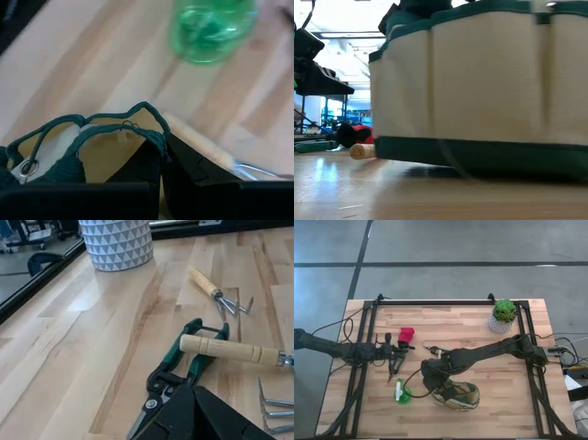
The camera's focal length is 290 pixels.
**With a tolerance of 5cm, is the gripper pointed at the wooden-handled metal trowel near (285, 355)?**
no

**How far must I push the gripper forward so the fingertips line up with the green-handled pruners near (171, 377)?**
15.7cm

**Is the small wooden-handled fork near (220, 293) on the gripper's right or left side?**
right

